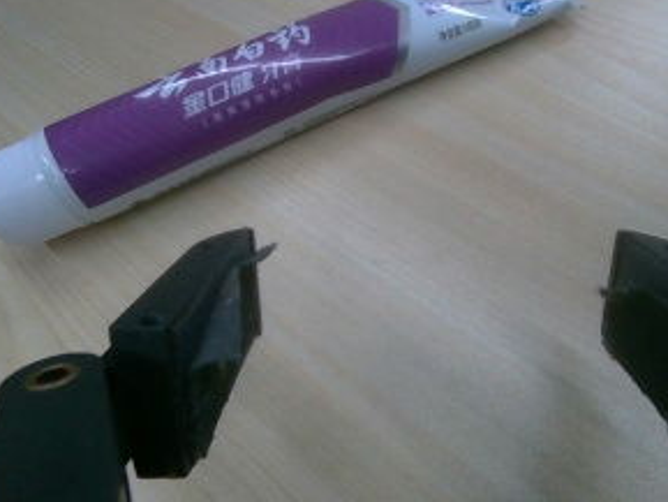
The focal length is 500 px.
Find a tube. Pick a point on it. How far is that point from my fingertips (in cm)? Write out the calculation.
Where the fingertips would meet: at (424, 253), depth ≈ 11.2 cm
Tube: at (243, 75), depth ≈ 14.5 cm
Forward = object depth - fingertip depth = 14.5 - 11.2 = 3.3 cm
Right of the fingertips ≈ -5.0 cm
Down from the fingertips ≈ -5.0 cm
Straight-line distance = √(forward² + right² + down²) = √(3.3² + (-5.0)² + (-5.0)²) = 7.8 cm
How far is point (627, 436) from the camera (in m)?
0.112
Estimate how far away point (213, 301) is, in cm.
7.5
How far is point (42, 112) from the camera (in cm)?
18.7
